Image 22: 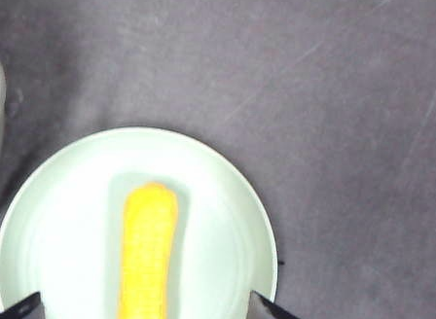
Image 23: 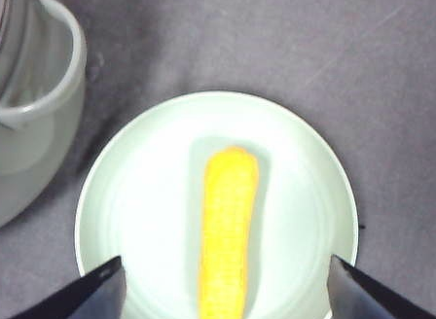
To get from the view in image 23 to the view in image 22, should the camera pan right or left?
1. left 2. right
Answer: 2. right
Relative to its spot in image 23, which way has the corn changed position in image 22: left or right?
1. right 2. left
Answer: 2. left
